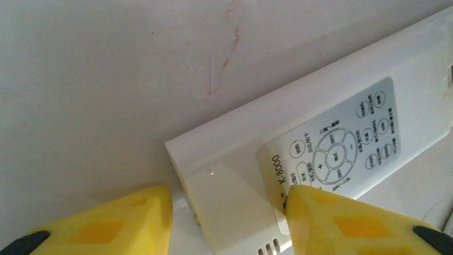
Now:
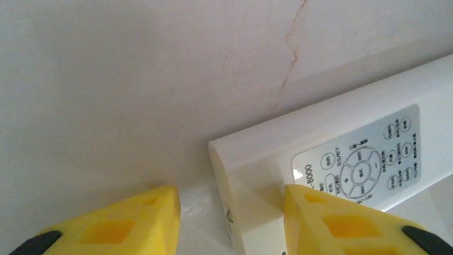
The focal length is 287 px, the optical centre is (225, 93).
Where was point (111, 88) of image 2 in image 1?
[3, 64]
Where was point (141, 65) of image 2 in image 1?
[42, 39]
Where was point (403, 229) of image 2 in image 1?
on the gripper
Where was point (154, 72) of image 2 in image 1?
[60, 47]
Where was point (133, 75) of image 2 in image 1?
[32, 51]
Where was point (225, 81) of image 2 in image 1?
[151, 61]
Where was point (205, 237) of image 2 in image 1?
hidden
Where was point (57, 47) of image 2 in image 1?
out of view
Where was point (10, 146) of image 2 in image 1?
out of view
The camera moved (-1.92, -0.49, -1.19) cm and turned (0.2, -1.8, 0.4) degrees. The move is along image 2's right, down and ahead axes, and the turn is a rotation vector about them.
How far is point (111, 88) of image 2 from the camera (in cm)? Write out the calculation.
Match in image 1: (3, 64)
Lens distortion: small
Without the rotation = (3, 64) rotated by (-0.2, 1.8, -0.4) degrees = (17, 67)
Disparity in x = 17 - 111 = -94 px
Pixels from centre = 17 - 225 = -208 px
Depth = (focal length * move right - pixels from centre * move ahead) / disparity = (287 * (-1.92) - (-208) * (-1.19)) / (-94) = (-551.04 - 247.52) / (-94) = -798.56 / (-94) = 8.5 cm
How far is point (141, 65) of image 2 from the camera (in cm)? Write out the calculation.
Match in image 1: (42, 39)
Lens distortion: small
Without the rotation = (42, 39) rotated by (-0.2, 1.8, -0.4) degrees = (54, 42)
Disparity in x = 54 - 141 = -87 px
Pixels from centre = 54 - 225 = -171 px
Depth = (focal length * move right - pixels from centre * move ahead) / disparity = (287 * (-1.92) - (-171) * (-1.19)) / (-87) = (-551.04 - 203.49) / (-87) = -754.53 / (-87) = 8.7 cm
